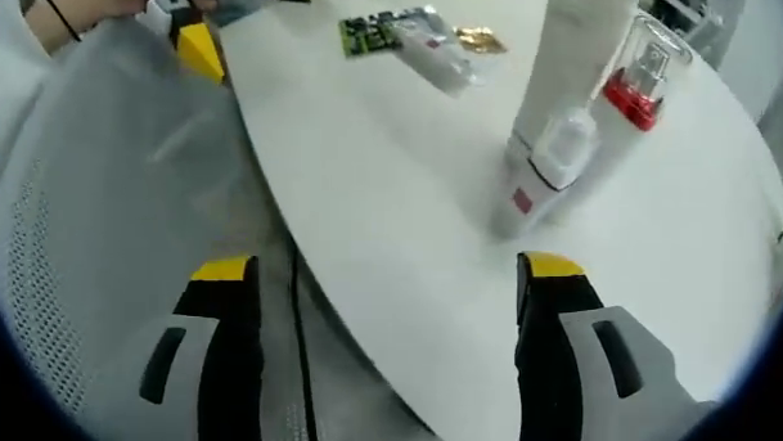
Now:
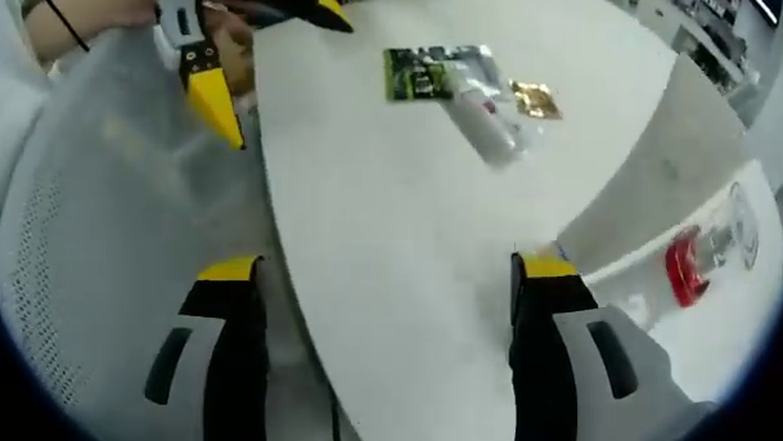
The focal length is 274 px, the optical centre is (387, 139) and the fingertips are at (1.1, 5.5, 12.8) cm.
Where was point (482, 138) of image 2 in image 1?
[432, 70]
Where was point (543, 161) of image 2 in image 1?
[492, 84]
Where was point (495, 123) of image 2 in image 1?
[441, 55]
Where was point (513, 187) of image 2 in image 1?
[468, 108]
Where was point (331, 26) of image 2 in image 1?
out of view
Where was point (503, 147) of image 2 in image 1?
[452, 75]
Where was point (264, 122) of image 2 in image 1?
[240, 94]
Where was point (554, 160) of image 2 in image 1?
[503, 82]
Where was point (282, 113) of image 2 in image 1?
[255, 84]
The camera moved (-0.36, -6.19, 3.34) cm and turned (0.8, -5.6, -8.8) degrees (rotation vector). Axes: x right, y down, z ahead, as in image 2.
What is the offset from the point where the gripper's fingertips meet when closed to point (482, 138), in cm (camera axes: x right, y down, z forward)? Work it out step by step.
Match in image 1: (432, 70)
Lens distortion: small
With the camera's turn undone = (432, 70) rotated by (-0.8, 5.6, 8.8) degrees = (470, 82)
Shift in y = 82 - 138 = -56 px
Pixels from centre = 82 - 139 = -57 px
Depth = (focal length × move down - pixels from centre × move ahead) / shift = (274 × (-6.19) - (-57) × 3.34) / (-56) = (-1696.06 - (-190.38)) / (-56) = -1505.68 / (-56) = 26.9 cm
Right of the camera ≈ 9.9 cm
Down from the camera ≈ -0.1 cm
Offset = (right, down, depth) - fingertips = (9.9, -0.1, 26.9) - (1.1, 5.5, 12.8) = (8.8, -5.6, 14.1) cm
Is that point where the fingertips would close? no
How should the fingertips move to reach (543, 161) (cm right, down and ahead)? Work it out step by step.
Match in image 1: (492, 84)
Lens distortion: too large to triangulate
Depth ≈ 25.5 cm
Right of the camera ≈ 16.5 cm
Down from the camera ≈ 2.4 cm
Offset = (right, down, depth) - fingertips = (16.5, 2.4, 25.5) - (1.1, 5.5, 12.8) = (15.4, -3.1, 12.7) cm
Is that point where the fingertips would close? no
